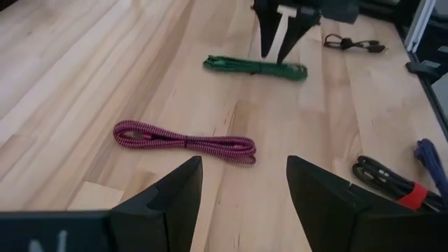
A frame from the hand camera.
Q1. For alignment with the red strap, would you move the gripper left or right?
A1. Right

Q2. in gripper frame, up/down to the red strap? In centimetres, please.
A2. 11.0 cm down

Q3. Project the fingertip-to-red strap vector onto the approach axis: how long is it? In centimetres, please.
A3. 11.9 cm

